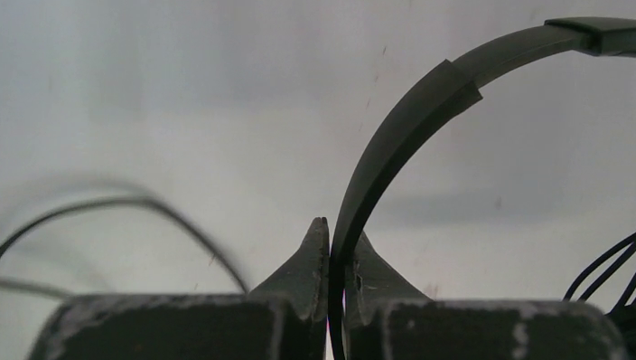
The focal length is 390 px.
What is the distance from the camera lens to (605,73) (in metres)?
0.23

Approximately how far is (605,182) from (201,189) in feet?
0.84

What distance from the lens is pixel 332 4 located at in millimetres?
215

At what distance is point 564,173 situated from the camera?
0.783ft

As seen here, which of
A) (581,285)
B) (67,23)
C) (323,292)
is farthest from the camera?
(581,285)

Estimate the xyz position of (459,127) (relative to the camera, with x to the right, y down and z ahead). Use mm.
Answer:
(86, -32, 230)

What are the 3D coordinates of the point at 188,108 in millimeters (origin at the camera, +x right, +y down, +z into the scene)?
(-71, -39, 218)

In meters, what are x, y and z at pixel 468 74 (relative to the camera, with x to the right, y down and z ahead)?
(0.033, -0.023, 0.083)

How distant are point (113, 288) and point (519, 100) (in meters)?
0.26

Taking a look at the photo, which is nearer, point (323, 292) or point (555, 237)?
point (323, 292)

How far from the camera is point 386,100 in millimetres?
225

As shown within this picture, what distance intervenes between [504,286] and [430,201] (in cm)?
7.9

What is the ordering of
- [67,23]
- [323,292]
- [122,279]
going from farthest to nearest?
1. [122,279]
2. [67,23]
3. [323,292]

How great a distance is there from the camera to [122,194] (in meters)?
0.22

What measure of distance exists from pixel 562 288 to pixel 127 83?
29.7 centimetres

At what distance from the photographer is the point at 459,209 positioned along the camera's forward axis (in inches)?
9.34

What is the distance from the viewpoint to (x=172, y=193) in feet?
0.73

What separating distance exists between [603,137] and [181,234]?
26.9 cm

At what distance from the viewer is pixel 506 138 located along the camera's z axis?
0.764ft

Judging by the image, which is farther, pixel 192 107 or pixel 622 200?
pixel 622 200

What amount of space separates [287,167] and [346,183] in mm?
36

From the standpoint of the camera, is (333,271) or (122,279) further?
(122,279)

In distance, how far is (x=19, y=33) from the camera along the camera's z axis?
0.682 feet
